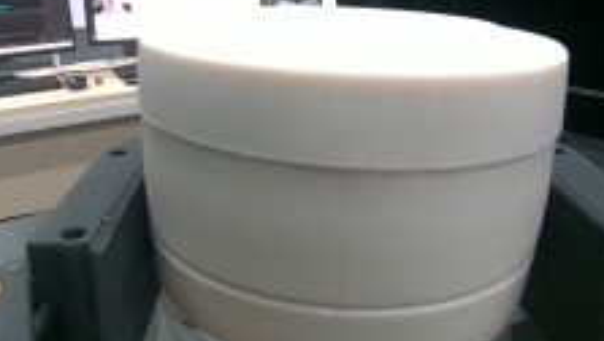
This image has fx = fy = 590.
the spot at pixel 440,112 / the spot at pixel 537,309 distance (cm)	4.5
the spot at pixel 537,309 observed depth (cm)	9.1
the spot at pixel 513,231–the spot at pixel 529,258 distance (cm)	1.0
